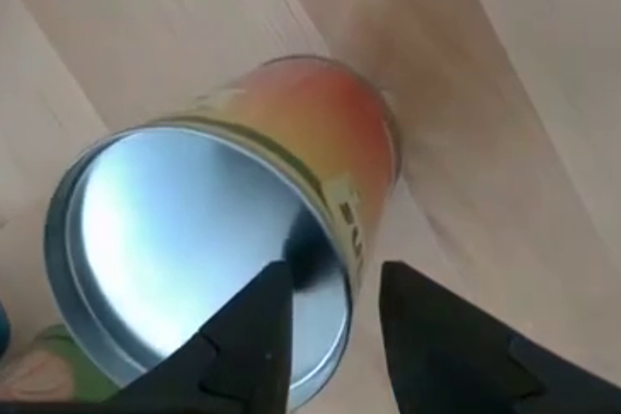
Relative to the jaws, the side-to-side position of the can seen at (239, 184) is 21 mm to the left.
